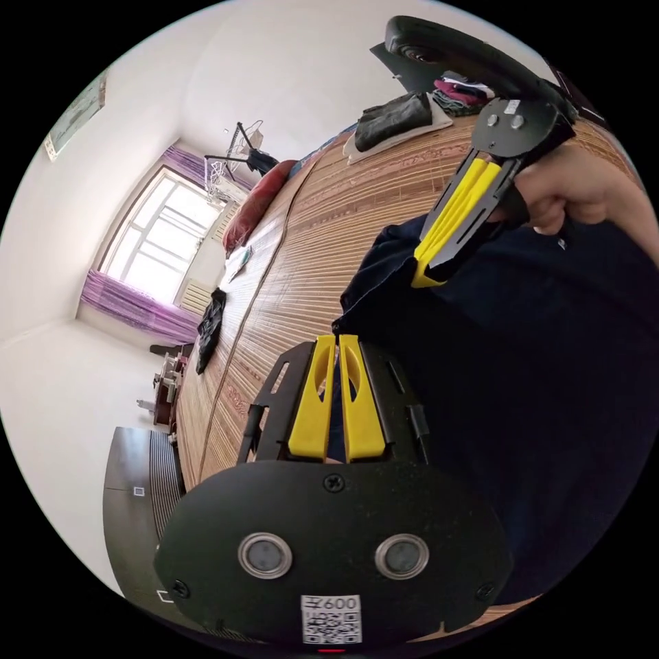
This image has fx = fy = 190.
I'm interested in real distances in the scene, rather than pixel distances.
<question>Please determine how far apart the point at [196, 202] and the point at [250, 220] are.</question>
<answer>434.1cm</answer>
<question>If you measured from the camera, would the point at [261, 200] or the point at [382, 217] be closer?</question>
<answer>the point at [382, 217]</answer>
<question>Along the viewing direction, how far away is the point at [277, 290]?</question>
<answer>63.2cm</answer>
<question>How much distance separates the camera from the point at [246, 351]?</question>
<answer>64.9cm</answer>
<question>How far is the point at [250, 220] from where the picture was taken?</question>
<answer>115.9cm</answer>
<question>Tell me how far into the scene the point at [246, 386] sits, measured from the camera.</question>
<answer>57.4cm</answer>
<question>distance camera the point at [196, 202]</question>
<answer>339.2cm</answer>
